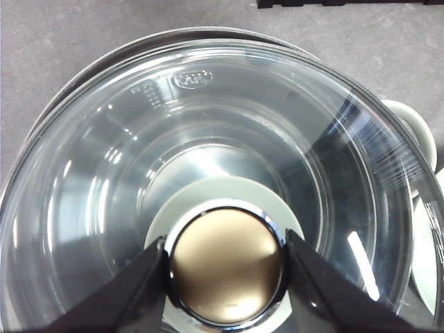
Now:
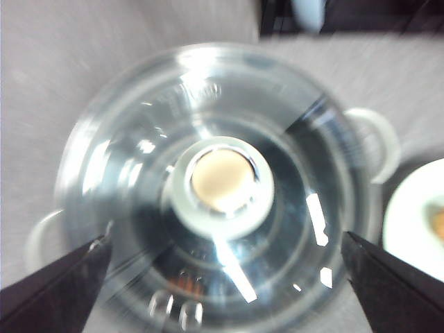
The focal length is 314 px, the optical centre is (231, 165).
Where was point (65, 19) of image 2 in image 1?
out of view
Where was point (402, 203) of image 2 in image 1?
hidden
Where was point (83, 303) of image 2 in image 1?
on the gripper
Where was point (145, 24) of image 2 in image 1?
out of view
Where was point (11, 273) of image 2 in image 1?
out of view
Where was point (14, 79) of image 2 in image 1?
out of view
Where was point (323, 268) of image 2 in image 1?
hidden
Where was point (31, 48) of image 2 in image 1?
out of view
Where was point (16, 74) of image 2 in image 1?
out of view
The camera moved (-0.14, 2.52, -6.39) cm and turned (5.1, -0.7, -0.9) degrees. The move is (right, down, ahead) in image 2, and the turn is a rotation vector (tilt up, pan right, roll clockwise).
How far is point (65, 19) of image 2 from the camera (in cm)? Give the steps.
Match in image 1: out of view, so can't triangulate
Depth by eye ≈ 42.0 cm
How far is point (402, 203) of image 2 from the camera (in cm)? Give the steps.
Match in image 1: hidden, so can't triangulate
Depth by eye ≈ 38.5 cm
